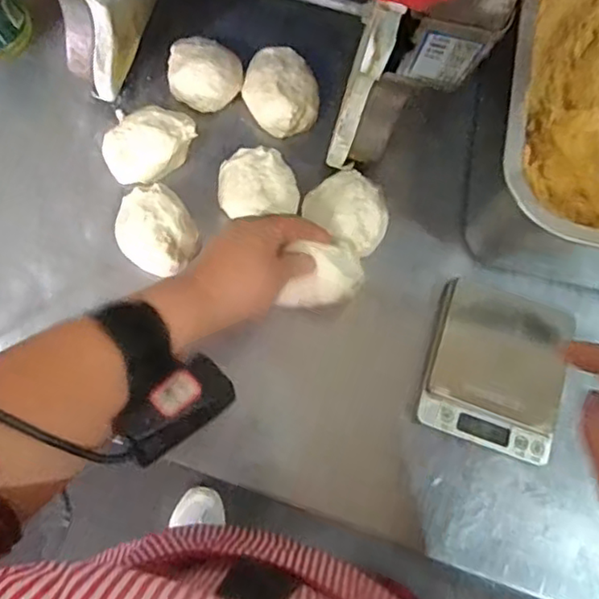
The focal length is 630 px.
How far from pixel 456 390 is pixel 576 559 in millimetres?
151

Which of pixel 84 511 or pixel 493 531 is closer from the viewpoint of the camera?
pixel 493 531

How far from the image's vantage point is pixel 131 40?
529mm

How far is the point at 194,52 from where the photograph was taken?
542 mm

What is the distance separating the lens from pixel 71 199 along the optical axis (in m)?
0.548

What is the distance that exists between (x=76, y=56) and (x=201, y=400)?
325mm

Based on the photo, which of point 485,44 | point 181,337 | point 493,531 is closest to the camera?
point 485,44

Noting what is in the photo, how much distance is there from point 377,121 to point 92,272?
275mm

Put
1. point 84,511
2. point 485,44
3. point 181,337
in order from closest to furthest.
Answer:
point 485,44
point 181,337
point 84,511

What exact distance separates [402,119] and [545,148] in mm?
333

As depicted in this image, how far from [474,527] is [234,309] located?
263 millimetres

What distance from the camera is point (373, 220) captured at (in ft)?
1.763

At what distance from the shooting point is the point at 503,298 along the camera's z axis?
53.2cm

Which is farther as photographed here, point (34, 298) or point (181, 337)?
point (34, 298)

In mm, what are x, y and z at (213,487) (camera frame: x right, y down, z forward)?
(-173, 361, 1269)

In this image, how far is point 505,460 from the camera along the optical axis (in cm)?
53.6

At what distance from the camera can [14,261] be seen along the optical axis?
1.742ft

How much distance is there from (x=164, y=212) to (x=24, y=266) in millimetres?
138

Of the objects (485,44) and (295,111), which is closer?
(485,44)

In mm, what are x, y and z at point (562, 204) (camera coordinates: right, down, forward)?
(180, -69, 456)

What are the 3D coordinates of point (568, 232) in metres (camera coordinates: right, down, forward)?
(0.180, -0.048, 0.451)

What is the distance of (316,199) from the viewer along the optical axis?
541 millimetres

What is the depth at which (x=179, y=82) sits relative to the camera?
54.5 cm
